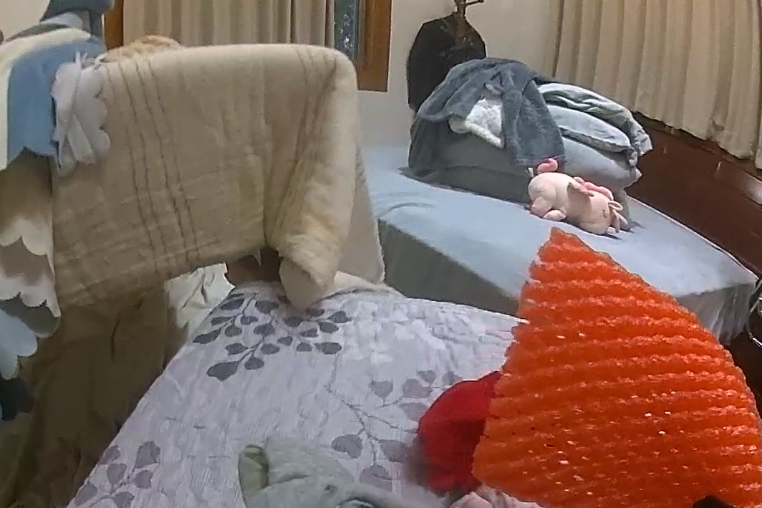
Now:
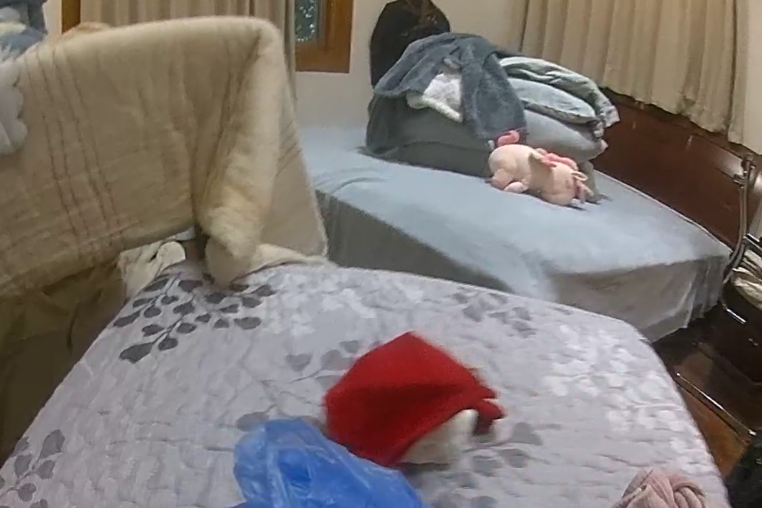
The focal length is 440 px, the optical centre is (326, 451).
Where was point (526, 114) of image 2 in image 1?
[564, 142]
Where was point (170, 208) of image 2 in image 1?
[244, 229]
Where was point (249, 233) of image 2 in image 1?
[330, 262]
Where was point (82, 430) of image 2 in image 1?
[177, 442]
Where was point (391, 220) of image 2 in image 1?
[440, 247]
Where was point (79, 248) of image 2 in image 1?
[155, 262]
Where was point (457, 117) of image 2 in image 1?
[498, 143]
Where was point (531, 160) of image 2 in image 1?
[570, 189]
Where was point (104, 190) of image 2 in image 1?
[182, 208]
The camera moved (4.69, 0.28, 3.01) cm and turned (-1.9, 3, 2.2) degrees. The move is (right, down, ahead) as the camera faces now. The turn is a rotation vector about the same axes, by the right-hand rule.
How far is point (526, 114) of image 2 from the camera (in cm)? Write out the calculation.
Match in image 1: (564, 142)
Lens distortion: too large to triangulate
Depth ≈ 98.3 cm
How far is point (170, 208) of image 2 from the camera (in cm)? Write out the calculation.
Match in image 1: (244, 229)
Lens distortion: too large to triangulate
Depth ≈ 42.5 cm
